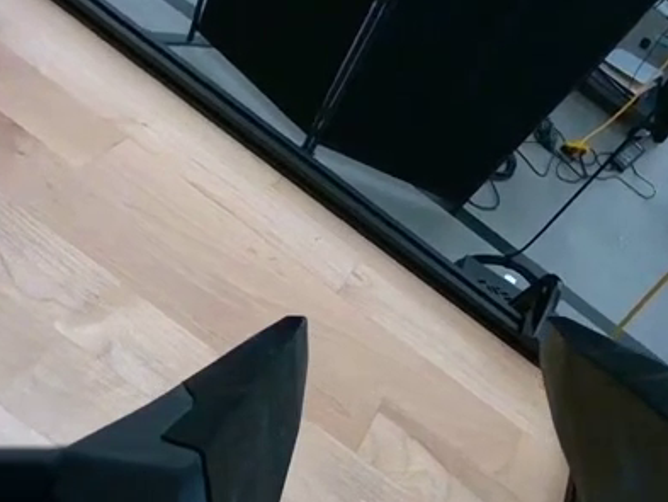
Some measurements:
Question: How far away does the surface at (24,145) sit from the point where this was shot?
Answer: 38.4 centimetres

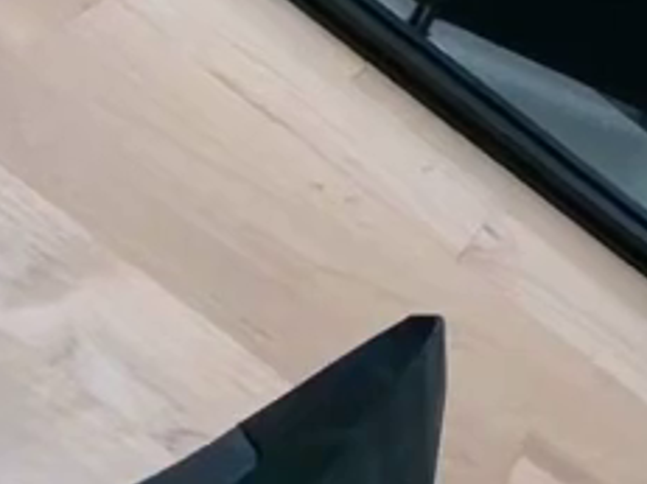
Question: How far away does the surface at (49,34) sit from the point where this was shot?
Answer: 41.3 centimetres

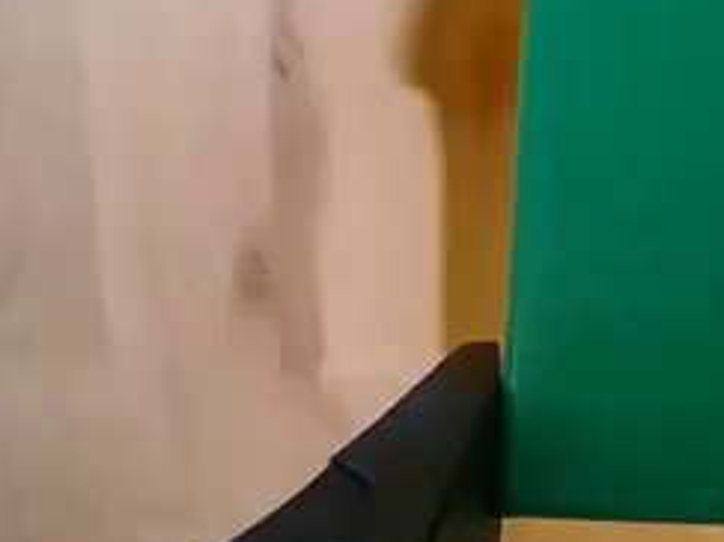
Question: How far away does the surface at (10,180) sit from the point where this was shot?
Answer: 26.5 centimetres

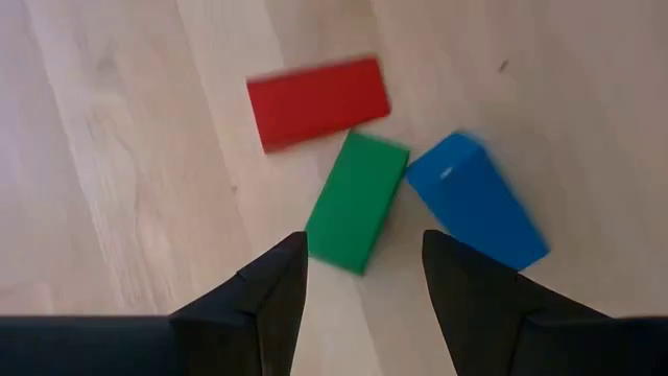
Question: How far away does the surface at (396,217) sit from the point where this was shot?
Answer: 15.5 centimetres

